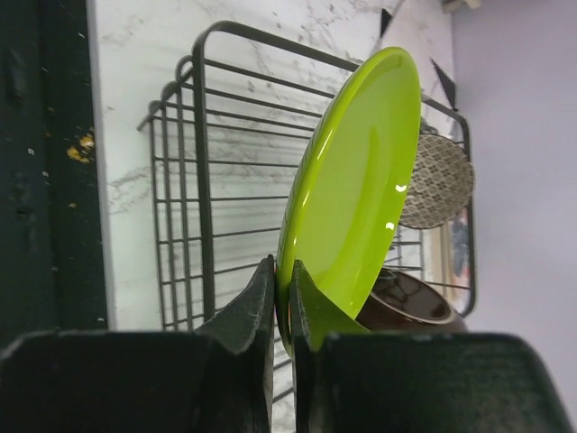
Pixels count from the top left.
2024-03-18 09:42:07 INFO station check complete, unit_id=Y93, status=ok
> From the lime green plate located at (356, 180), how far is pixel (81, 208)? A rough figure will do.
Around 7in, point to point.
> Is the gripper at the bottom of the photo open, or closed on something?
Closed on something
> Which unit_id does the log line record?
Y93
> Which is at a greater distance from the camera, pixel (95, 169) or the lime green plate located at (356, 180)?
It's pixel (95, 169).
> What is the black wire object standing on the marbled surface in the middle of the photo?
A dish rack
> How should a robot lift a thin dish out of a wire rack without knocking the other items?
Grip it firmly by the rim and lift it straight out of the rack slowly.
